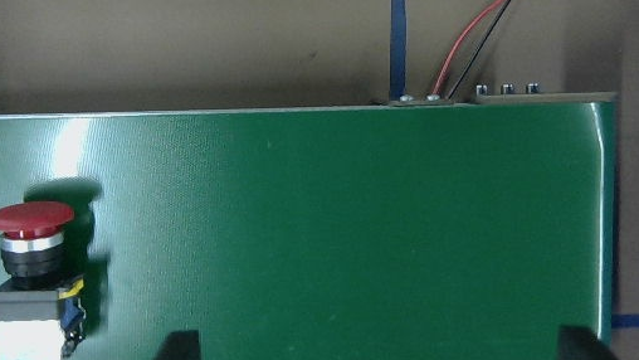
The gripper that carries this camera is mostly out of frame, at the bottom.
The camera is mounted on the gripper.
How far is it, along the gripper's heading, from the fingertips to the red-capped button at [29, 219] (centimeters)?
13.0 cm
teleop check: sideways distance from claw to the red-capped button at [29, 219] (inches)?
left by 6.5 in
